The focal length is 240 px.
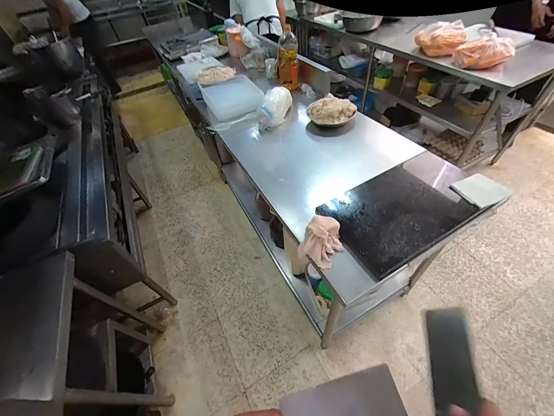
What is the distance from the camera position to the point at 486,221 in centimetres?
175.5

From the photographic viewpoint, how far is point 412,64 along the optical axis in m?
2.012

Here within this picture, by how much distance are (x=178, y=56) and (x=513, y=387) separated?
336.5cm

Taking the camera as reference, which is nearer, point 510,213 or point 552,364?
point 552,364

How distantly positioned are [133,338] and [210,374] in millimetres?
452

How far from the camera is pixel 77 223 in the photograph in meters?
1.076

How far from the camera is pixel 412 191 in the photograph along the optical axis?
84.9cm

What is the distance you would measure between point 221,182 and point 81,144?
105.7cm

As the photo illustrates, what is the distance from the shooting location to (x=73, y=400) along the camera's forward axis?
668mm

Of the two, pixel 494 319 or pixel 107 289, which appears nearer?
pixel 107 289

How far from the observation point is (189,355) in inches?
53.82

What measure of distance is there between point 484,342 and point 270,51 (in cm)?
234.8

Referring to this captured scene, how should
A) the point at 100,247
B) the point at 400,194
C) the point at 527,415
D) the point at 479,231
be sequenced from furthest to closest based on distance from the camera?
the point at 479,231 > the point at 527,415 > the point at 100,247 > the point at 400,194

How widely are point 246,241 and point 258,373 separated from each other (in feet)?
2.795

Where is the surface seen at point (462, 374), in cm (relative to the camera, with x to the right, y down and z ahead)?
(32.4, 29.0, 41.6)

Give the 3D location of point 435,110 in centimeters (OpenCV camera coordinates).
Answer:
(134.3, -83.1, 202.2)

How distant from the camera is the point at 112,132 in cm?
208.2

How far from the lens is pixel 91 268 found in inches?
40.42

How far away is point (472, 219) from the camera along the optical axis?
763mm

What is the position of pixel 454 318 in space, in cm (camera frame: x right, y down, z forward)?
(33.9, 21.1, 45.5)

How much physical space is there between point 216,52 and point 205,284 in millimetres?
2014

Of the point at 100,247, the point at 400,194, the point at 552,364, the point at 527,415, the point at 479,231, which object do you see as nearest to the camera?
the point at 400,194

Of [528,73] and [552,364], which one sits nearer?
[552,364]
